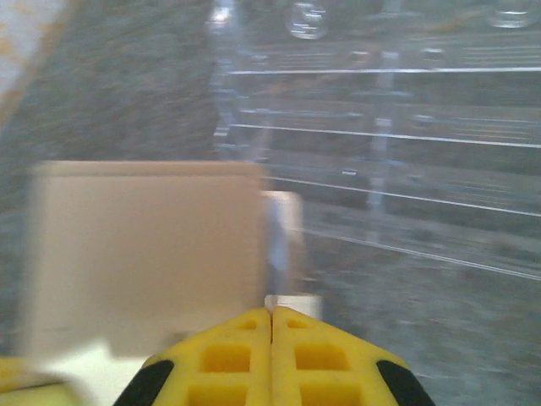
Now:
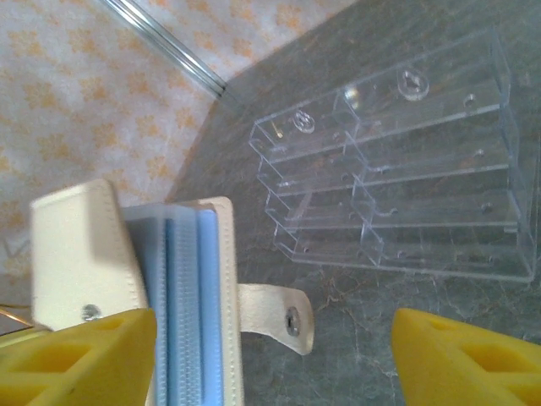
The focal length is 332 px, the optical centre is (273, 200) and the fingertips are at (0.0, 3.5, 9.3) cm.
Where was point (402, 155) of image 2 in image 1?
[460, 105]
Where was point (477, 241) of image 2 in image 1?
[510, 230]
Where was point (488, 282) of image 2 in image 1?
[518, 281]
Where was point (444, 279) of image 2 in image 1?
[462, 270]
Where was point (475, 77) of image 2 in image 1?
out of view
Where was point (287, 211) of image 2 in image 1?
[244, 149]
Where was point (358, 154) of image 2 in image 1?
[386, 90]
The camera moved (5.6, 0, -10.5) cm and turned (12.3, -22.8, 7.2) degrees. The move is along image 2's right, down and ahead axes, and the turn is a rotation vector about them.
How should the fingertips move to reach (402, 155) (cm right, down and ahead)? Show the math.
Same point in image 1: (460, 105)
Lens distortion: small
With the camera's turn undone = (460, 105) rotated by (-12.3, 22.8, -7.2) degrees = (663, 118)
Parallax in x = 663 − 402 = 261 px
Pixels from centre = 663 − 273 = 390 px
Depth = (focal length × move right − pixels from centre × move ahead) / parallax = (332 × 5.6 − 390 × (-10.5)) / 261 = (1859.2 − (-4095)) / 261 = 5954.2 / 261 = 22.8 cm
Right of the camera = (x − centre x) × depth / focal length = (402 − 273) × 22.8 / 332 = 8.9 cm
Down from the camera = (y − centre y) × depth / focal length = (155 − 200) × 22.8 / 332 = -3.1 cm
Offset = (right, down, depth) − fingertips = (8.9, -3.1, 22.8) − (0.0, 3.5, 9.3) = (8.9, -6.6, 13.5) cm
If I closed now, would that point be between the fingertips? no
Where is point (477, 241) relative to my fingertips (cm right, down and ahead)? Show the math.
Same point in image 1: (510, 230)
Lens distortion: small
With the camera's turn undone = (510, 230) rotated by (-12.3, 22.8, -7.2) degrees = (844, 283)
Parallax in x = 844 − 477 = 367 px
Pixels from centre = 844 − 273 = 571 px
Depth = (focal length × move right − pixels from centre × move ahead) / parallax = (332 × 5.6 − 571 × (-10.5)) / 367 = (1859.2 − (-5995.5)) / 367 = 7854.7 / 367 = 21.4 cm
Right of the camera ≈ 13.3 cm
Down from the camera ≈ 2.7 cm
Offset = (right, down, depth) − fingertips = (13.3, 2.7, 21.4) − (0.0, 3.5, 9.3) = (13.3, -0.8, 12.1) cm
If I closed now, would that point be between the fingertips? no
